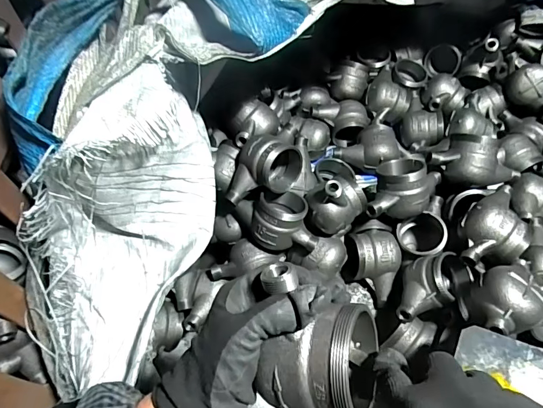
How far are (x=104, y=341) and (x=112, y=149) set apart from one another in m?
0.222

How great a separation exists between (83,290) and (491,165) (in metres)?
0.629

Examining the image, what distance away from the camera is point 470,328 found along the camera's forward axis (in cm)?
47.7

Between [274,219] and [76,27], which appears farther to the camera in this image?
[274,219]

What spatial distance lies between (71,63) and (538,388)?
640 millimetres

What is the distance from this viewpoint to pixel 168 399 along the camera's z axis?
0.839 ft

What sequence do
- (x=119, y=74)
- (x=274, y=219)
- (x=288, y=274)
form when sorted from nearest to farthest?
(x=288, y=274) → (x=119, y=74) → (x=274, y=219)

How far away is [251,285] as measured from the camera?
28.8 centimetres

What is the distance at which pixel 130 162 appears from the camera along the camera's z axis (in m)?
0.429

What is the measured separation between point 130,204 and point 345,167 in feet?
1.359

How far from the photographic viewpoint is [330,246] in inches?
25.32

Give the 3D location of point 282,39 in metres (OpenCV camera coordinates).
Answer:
(0.013, -0.201, 0.475)

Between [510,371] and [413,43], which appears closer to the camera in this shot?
[510,371]

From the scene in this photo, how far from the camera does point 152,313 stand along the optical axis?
1.457 feet

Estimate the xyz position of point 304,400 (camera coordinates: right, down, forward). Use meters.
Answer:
(0.022, 0.130, 0.259)

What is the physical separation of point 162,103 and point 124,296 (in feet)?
0.778

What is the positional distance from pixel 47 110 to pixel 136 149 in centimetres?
12.4

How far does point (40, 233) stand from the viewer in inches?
15.53

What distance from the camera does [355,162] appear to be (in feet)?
2.548

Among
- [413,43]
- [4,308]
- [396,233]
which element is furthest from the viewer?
[413,43]

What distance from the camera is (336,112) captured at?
817mm

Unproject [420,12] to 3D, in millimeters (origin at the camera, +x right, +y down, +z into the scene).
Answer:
(338, -436, 884)

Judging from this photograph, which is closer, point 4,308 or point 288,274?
point 288,274
